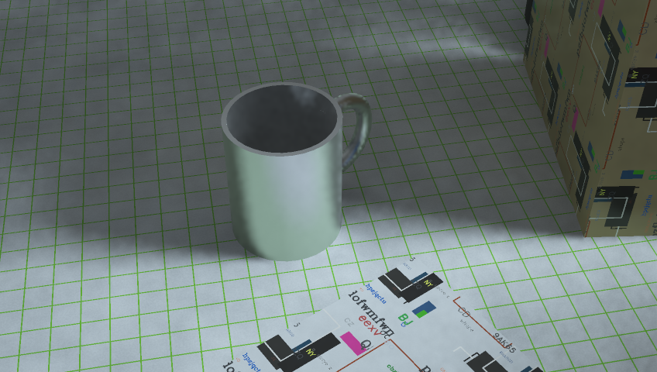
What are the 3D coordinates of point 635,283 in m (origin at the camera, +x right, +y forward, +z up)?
(0.178, 0.513, -0.056)

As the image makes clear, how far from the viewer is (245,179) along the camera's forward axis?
492mm

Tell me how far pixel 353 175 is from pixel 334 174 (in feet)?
0.268

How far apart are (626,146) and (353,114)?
206 mm

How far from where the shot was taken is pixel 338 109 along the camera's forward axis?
1.648 feet

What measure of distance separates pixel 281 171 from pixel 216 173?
0.383 ft

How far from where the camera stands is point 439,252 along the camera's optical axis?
53.2 cm

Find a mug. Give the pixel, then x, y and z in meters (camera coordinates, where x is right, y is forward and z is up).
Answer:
(290, 185), at (-0.021, 0.486, 0.000)

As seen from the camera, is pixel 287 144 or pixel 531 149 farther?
pixel 531 149

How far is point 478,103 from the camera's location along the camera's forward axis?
642mm

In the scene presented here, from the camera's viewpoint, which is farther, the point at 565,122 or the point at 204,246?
the point at 565,122

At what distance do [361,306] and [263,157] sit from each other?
0.102 metres

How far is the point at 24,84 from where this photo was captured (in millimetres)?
661

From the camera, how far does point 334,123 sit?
0.512m

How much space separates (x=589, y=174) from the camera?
1.727ft

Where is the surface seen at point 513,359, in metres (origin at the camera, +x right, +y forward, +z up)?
(0.098, 0.472, -0.093)

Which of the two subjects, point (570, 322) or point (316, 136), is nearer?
point (570, 322)

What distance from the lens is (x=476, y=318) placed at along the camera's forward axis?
1.619ft
